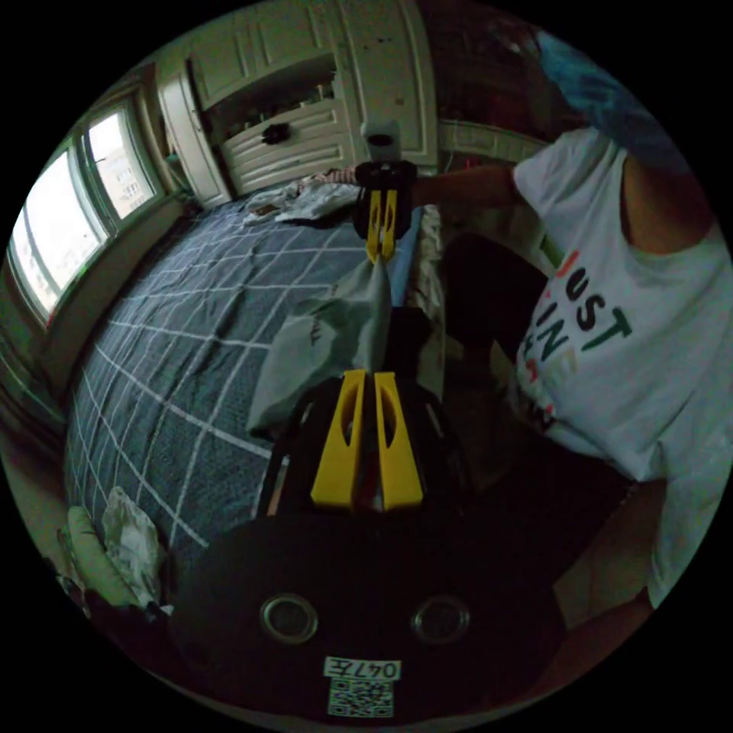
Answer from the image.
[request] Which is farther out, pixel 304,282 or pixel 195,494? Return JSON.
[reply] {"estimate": "pixel 304,282"}
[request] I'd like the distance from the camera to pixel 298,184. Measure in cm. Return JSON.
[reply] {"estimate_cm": 92.5}
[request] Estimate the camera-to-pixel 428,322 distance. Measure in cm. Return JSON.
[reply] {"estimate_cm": 42.2}
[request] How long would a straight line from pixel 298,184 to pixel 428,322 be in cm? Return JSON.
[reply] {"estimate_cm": 123.5}
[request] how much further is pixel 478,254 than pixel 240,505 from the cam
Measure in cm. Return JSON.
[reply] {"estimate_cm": 17.6}
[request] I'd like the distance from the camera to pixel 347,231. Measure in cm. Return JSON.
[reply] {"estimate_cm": 70.2}
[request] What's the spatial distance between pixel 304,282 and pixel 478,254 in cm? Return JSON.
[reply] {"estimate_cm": 47.0}
